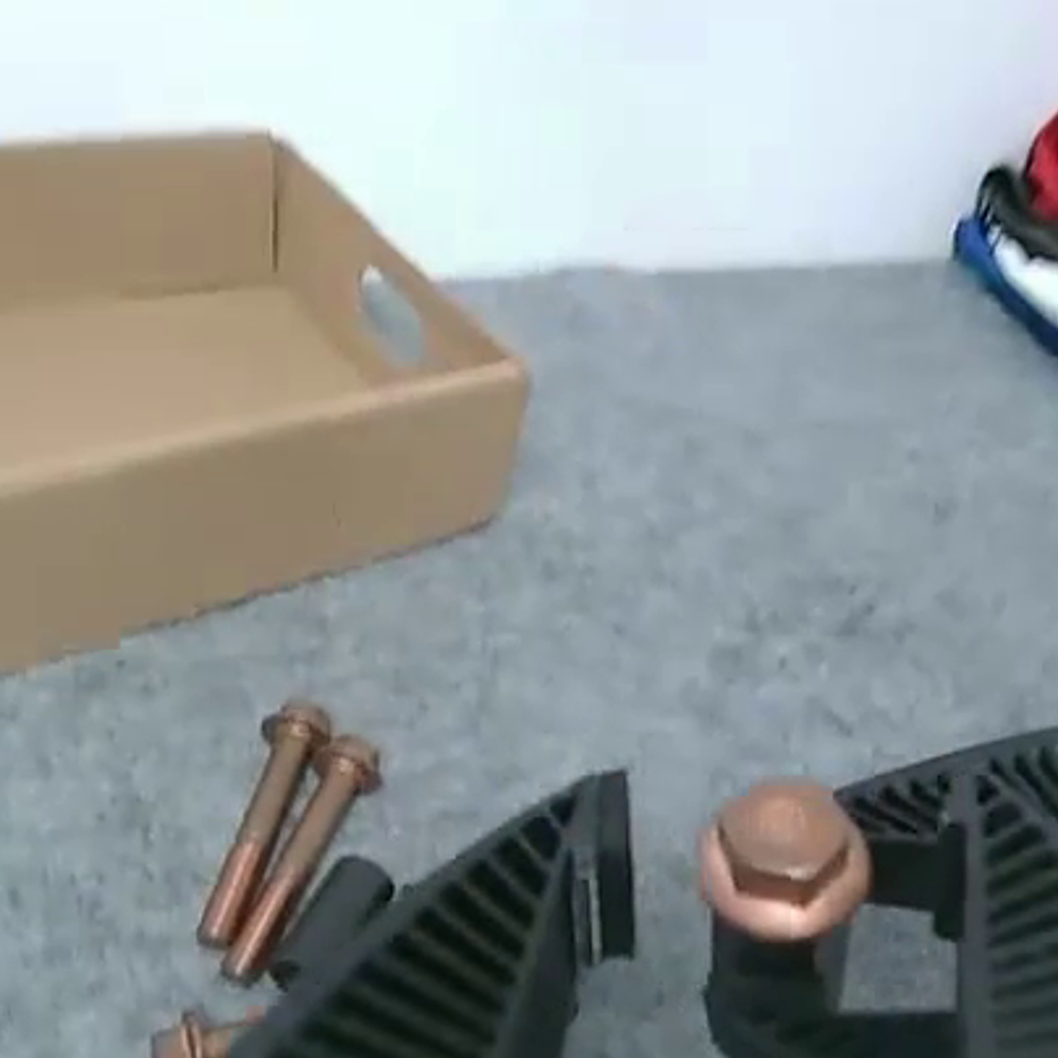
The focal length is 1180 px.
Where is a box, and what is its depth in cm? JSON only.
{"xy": [168, 391], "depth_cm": 44.8}
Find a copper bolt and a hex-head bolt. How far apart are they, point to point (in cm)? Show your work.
Copper bolt: pixel (297, 726), depth ≈ 33.9 cm
Hex-head bolt: pixel (187, 1051), depth ≈ 26.6 cm
Offset in the image plane ≈ 6.5 cm
Depth offset = 33.9 − 26.6 = 7.3 cm
Distance = √(offset in the image plane² + depth offset²) = √(6.5² + 7.3²) = 9.8 cm
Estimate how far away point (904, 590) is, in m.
0.486
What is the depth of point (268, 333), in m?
0.492
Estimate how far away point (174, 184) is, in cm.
46.6
